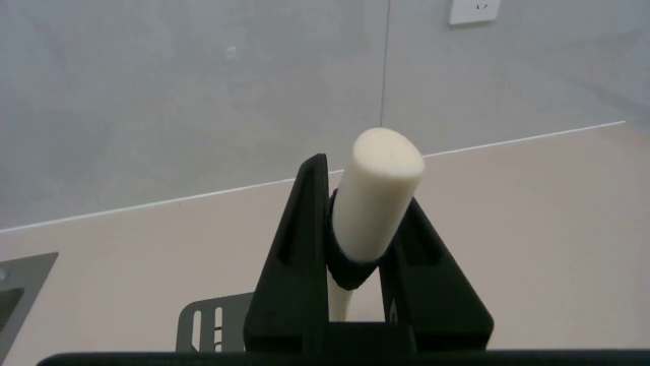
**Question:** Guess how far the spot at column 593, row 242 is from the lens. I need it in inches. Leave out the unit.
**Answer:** 20.5

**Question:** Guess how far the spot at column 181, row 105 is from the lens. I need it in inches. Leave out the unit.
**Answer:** 20.9

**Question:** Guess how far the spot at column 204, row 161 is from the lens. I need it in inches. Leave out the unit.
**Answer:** 23.9

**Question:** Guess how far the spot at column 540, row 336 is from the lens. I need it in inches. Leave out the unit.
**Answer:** 16.3

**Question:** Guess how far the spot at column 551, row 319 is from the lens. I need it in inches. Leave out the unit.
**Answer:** 16.9

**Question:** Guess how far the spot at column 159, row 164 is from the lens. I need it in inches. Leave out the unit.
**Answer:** 23.4

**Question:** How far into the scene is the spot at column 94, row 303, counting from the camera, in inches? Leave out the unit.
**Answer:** 19.1

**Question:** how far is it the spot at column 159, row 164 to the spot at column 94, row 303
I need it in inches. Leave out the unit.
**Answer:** 9.5

